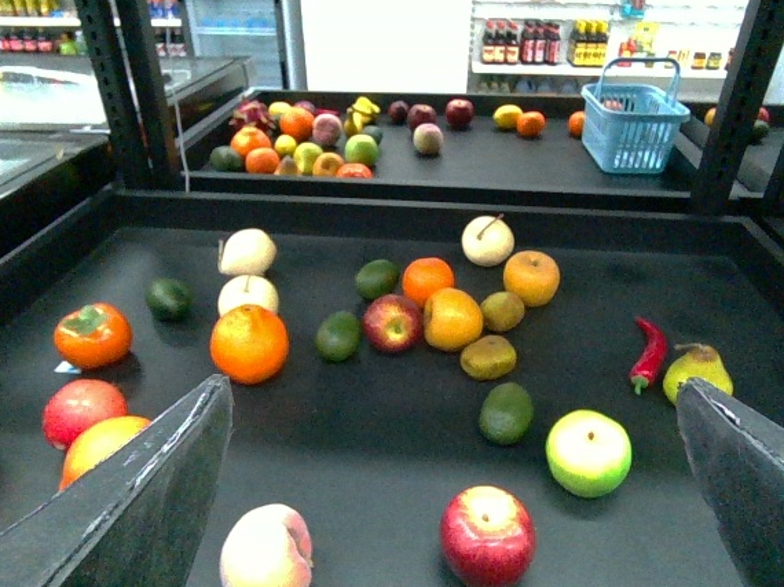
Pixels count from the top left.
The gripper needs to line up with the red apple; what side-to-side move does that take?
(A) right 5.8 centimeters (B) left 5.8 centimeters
(A) right 5.8 centimeters

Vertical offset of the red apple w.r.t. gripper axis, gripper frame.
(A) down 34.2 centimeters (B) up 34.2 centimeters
(A) down 34.2 centimeters

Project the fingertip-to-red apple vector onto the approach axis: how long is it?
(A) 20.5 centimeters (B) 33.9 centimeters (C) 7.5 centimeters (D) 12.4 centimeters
(A) 20.5 centimeters

